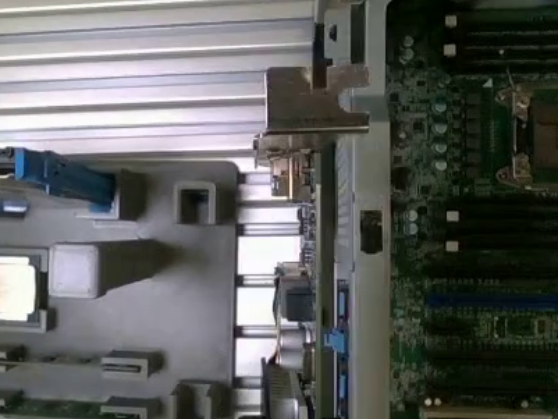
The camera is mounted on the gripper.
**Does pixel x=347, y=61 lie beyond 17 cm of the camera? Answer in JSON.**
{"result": true}

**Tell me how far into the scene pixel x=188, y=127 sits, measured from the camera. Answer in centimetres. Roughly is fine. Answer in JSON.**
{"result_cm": 43}

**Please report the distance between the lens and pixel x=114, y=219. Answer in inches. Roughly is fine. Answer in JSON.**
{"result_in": 16}

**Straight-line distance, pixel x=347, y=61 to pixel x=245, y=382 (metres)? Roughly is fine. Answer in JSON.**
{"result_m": 0.26}

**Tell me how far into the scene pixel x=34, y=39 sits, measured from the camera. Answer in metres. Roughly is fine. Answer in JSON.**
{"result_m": 0.44}

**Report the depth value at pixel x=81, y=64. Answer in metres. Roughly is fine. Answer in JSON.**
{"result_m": 0.44}

